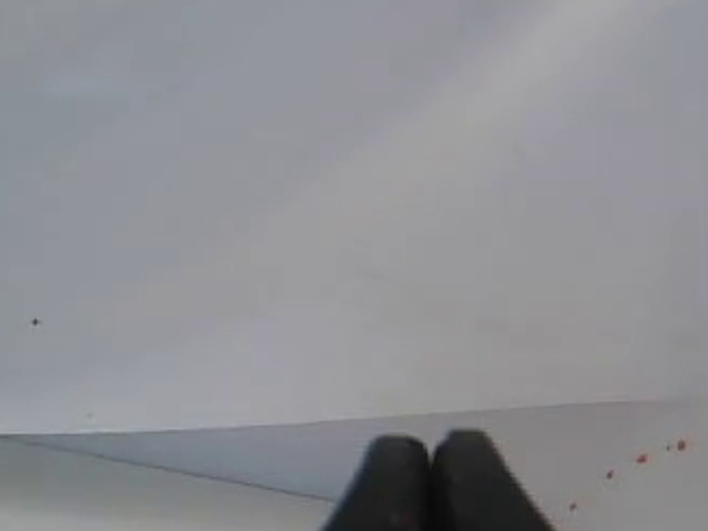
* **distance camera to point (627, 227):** 65cm.
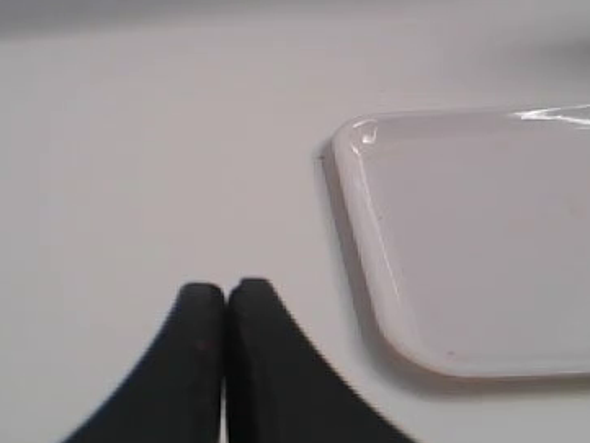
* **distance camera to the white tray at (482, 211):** 43cm.
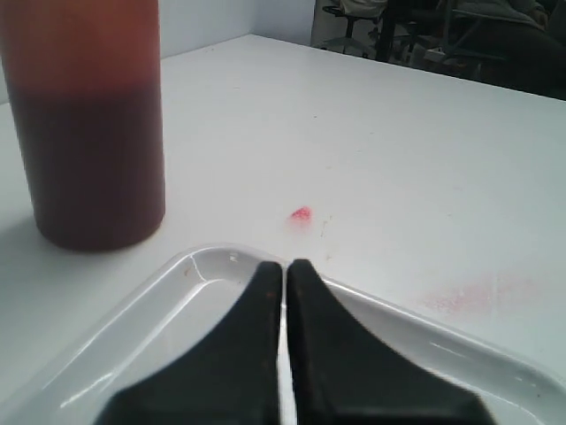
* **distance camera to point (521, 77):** 235cm.
